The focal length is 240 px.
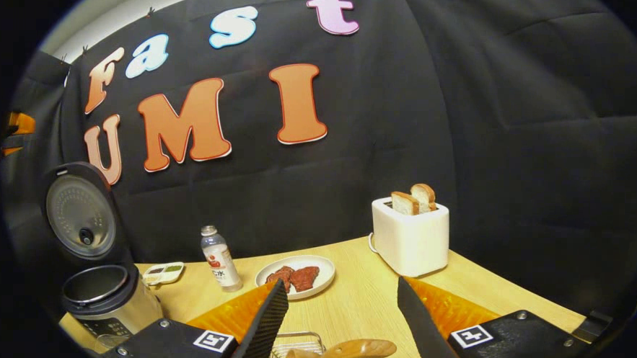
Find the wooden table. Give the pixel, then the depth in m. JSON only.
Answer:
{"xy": [494, 289], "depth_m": 0.291}

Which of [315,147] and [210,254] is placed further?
[315,147]

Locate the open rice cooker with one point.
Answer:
(107, 297)

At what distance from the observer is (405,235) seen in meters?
0.41

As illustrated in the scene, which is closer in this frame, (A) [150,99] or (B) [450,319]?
(B) [450,319]

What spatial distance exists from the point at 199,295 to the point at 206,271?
0.509 ft

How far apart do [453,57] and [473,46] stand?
4.09 inches

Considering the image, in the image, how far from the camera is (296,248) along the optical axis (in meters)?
0.75

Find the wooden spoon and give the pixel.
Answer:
(336, 356)

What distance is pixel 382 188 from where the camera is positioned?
0.76m

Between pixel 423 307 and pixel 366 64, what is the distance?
2.668ft

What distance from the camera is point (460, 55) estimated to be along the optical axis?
1.967ft

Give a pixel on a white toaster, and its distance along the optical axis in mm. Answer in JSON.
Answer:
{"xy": [412, 239], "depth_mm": 403}

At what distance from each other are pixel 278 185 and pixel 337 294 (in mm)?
421

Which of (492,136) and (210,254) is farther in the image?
(492,136)

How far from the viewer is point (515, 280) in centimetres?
49.2

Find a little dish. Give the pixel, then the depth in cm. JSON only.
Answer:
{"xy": [163, 271], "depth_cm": 57.7}

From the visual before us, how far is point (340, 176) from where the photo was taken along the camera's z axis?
0.74 meters

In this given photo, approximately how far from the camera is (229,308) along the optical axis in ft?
0.32

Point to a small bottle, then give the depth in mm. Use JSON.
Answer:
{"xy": [219, 259], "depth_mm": 465}

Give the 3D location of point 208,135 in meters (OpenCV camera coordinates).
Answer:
(-0.355, -0.158, 0.668)

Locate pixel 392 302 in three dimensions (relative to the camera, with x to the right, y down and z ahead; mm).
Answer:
(133, 262, 357)

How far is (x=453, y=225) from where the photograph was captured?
788mm
